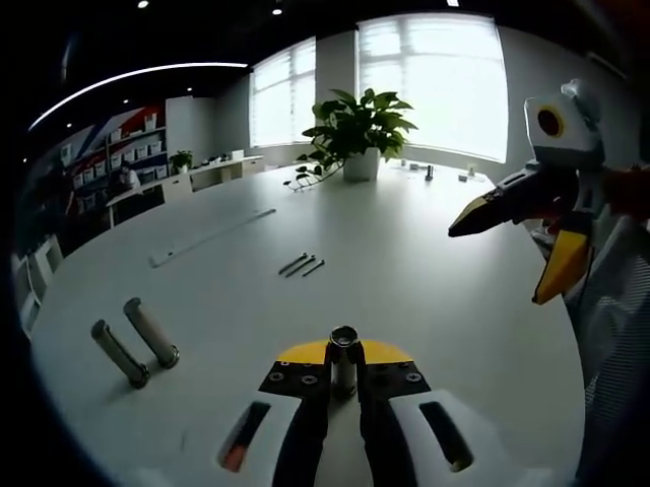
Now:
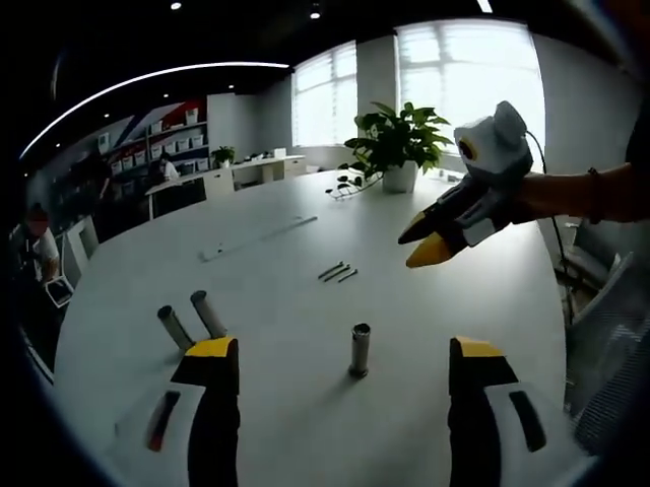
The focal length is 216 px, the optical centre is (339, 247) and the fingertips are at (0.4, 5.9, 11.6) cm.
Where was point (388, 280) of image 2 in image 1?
[358, 270]
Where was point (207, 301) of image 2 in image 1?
[143, 311]
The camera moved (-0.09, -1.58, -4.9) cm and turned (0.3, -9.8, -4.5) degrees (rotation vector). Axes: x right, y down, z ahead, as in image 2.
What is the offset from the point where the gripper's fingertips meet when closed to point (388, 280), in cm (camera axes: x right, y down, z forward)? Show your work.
Same point in image 1: (358, 270)
Lens distortion: too large to triangulate
Estimated depth ~ 30.8 cm
Right of the camera ~ 7.3 cm
Down from the camera ~ 4.9 cm
Offset = (right, down, depth) - fingertips = (7.3, 4.9, 30.8) - (0.4, 5.9, 11.6) = (6.9, -1.0, 19.2) cm
Would closing now pinch that exact spot? no
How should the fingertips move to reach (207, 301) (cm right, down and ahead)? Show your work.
Same point in image 1: (143, 311)
Lens distortion: too large to triangulate
Estimated depth ~ 18.0 cm
Right of the camera ~ -13.0 cm
Down from the camera ~ 5.4 cm
Offset = (right, down, depth) - fingertips = (-13.0, 5.4, 18.0) - (0.4, 5.9, 11.6) = (-13.4, -0.5, 6.4) cm
Would closing now pinch that exact spot? no
